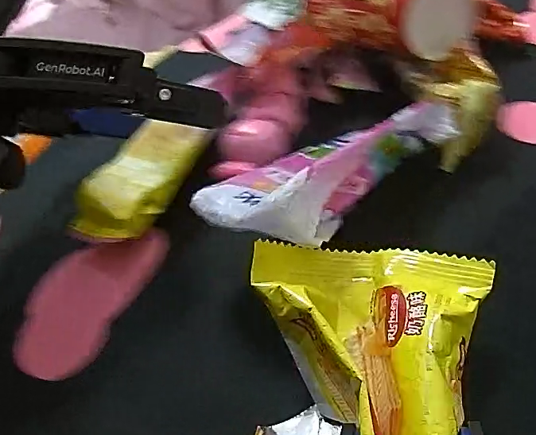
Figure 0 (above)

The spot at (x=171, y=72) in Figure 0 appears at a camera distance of thirty-nine centimetres.
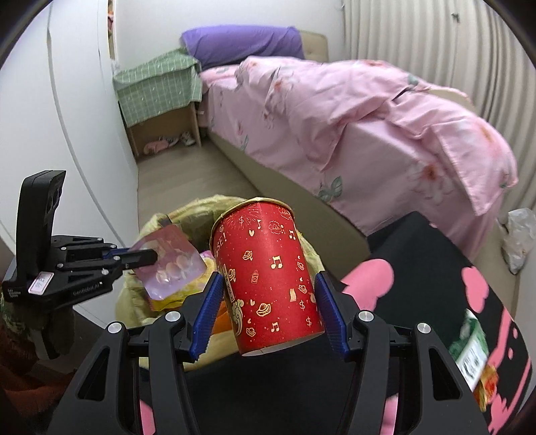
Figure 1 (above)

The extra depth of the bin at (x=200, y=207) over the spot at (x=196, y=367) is sixteen centimetres.
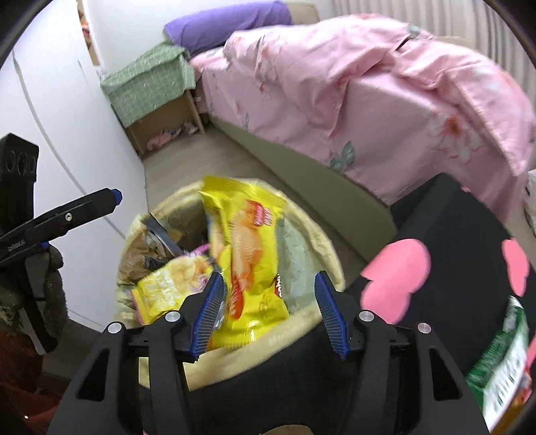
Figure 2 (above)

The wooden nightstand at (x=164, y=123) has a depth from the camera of one hundred fifty-one centimetres.
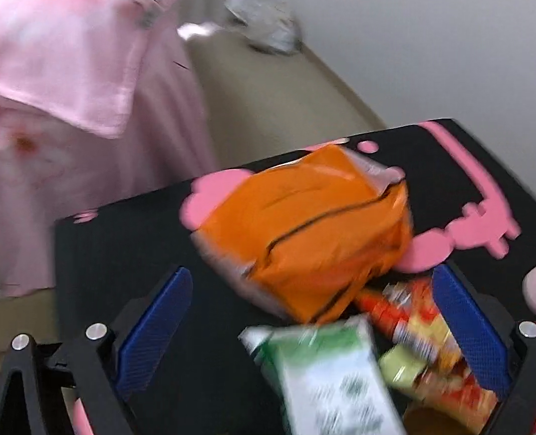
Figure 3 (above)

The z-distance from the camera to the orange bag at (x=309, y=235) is nineteen centimetres.
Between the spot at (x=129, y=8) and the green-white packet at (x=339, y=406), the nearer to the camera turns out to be the green-white packet at (x=339, y=406).
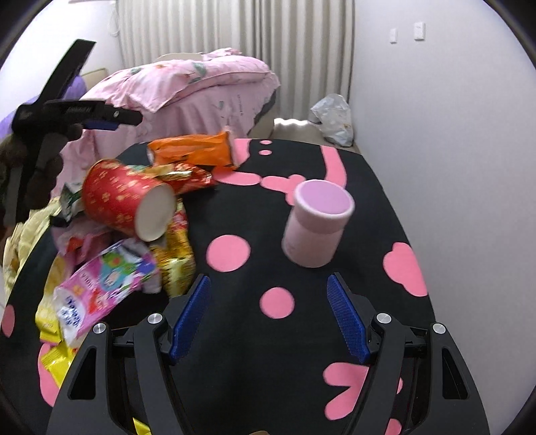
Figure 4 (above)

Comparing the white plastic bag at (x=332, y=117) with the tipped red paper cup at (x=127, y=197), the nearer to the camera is the tipped red paper cup.
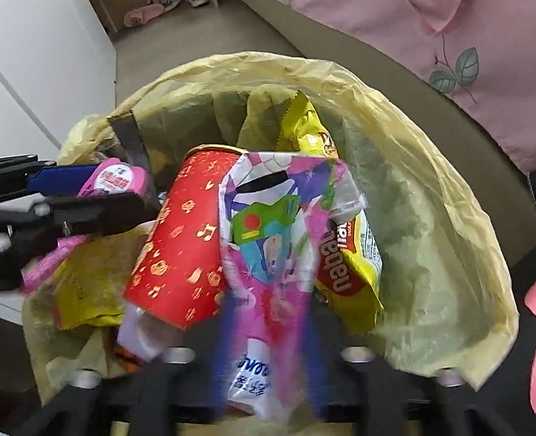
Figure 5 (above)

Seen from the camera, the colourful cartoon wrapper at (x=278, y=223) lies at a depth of twelve centimetres.
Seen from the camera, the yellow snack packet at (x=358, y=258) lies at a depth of eleven centimetres.
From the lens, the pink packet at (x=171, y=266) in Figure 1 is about twenty-one centimetres away.
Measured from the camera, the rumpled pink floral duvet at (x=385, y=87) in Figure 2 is twenty-seven centimetres away.
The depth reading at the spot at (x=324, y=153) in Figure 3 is twenty-five centimetres.
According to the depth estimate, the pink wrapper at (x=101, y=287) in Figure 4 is twelve centimetres from the camera.
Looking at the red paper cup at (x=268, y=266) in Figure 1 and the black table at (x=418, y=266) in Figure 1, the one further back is the black table.
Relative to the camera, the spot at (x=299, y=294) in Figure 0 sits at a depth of thirteen centimetres.
